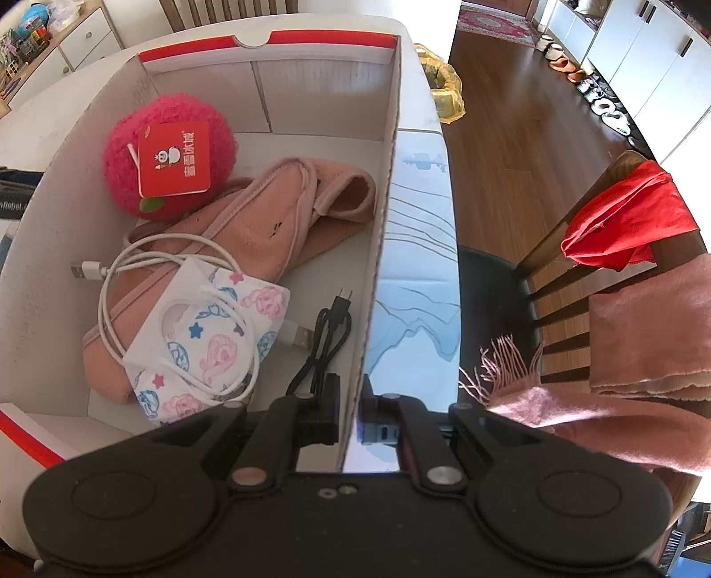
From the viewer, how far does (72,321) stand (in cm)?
19.0

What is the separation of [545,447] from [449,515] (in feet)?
0.10

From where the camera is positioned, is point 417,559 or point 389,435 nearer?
point 417,559

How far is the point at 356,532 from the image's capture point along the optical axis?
0.04 metres

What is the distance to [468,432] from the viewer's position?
74mm

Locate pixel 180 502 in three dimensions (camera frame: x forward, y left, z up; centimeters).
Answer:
(4.5, 3.2, -3.5)

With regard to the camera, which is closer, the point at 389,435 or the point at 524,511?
the point at 524,511

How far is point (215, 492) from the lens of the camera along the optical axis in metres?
0.05

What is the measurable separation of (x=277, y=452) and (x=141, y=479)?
1.21 inches

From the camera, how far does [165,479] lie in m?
0.05

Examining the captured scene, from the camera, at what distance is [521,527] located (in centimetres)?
4.0

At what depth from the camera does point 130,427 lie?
0.662 ft

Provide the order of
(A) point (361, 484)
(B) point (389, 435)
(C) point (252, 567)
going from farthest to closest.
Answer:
(B) point (389, 435) → (A) point (361, 484) → (C) point (252, 567)

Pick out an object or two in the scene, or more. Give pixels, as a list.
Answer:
- wood floor (525,115)

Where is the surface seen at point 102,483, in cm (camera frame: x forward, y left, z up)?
(4.3, 5.0, -3.5)

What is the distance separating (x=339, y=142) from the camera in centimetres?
29.0

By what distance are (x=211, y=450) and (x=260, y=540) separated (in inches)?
1.09
